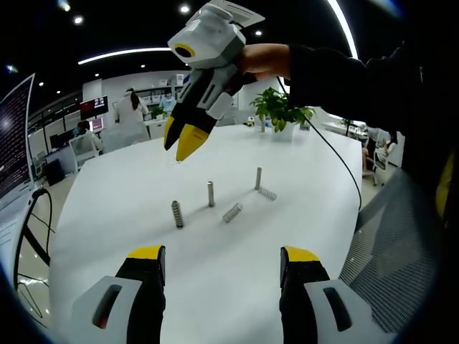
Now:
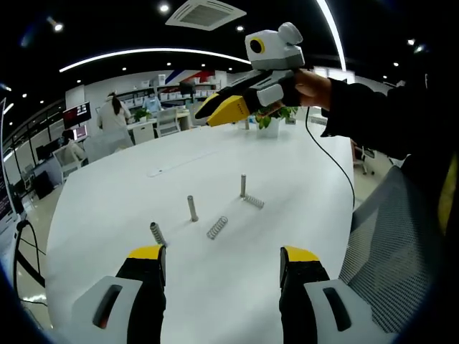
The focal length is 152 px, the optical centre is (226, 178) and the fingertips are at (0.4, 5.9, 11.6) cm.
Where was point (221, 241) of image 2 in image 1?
[235, 227]
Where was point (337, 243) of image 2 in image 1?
[341, 239]
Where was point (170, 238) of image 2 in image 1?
[187, 220]
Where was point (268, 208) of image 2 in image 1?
[280, 201]
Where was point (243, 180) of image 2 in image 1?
[258, 173]
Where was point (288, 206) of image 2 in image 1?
[299, 202]
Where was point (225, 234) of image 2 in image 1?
[239, 220]
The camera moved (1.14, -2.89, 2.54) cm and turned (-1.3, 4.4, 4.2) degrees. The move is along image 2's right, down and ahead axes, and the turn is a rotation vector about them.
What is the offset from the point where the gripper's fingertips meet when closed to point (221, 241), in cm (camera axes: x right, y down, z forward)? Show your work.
In image 1: (235, 227)
Lens distortion: too large to triangulate
Estimated depth ~ 25.3 cm
Right of the camera ~ -0.8 cm
Down from the camera ~ 11.3 cm
Offset = (right, down, depth) - fingertips = (-0.8, 11.3, 25.3) - (0.4, 5.9, 11.6) = (-1.2, 5.4, 13.7) cm
Is that point where the fingertips would close? no
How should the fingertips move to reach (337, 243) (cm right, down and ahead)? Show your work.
In image 1: (341, 239)
Lens distortion: too large to triangulate
Estimated depth ~ 21.3 cm
Right of the camera ~ 21.2 cm
Down from the camera ~ 12.4 cm
Offset = (right, down, depth) - fingertips = (21.2, 12.4, 21.3) - (0.4, 5.9, 11.6) = (20.8, 6.5, 9.7) cm
Is that point where the fingertips would close? no
